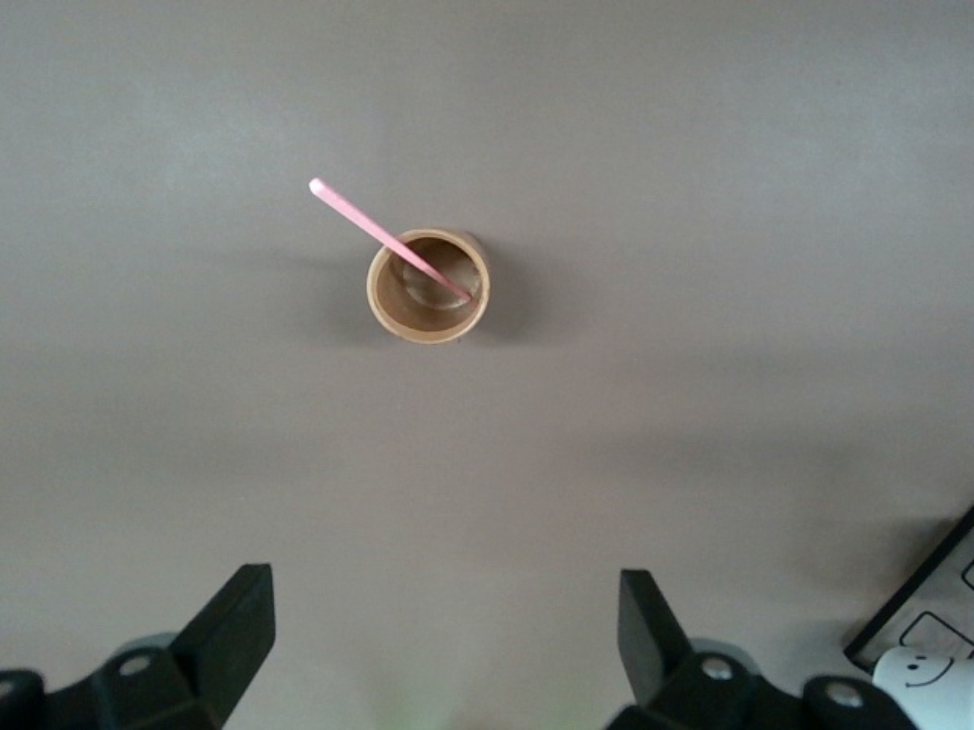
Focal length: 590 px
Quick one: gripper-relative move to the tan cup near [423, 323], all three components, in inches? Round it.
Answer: 1 inch left, 2 inches up and 12 inches forward
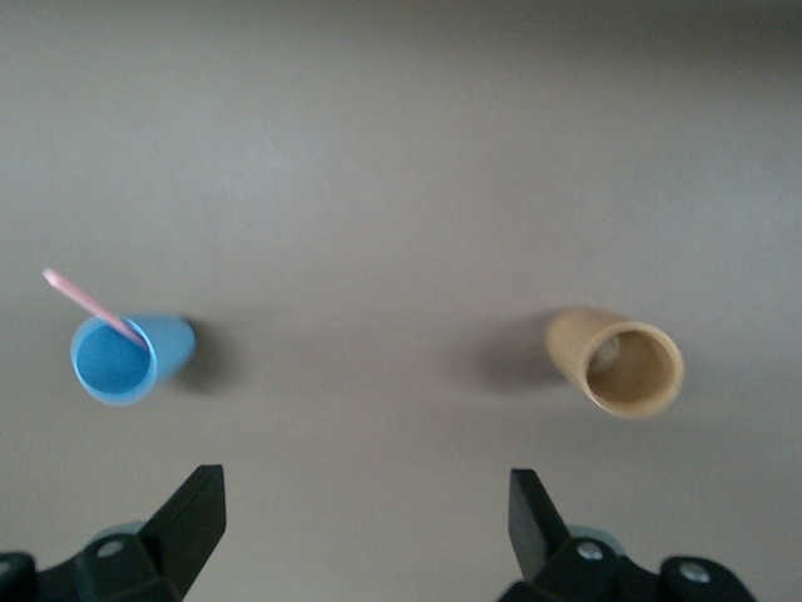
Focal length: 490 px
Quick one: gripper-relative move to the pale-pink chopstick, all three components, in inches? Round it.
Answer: 11 inches left, 2 inches up and 10 inches forward
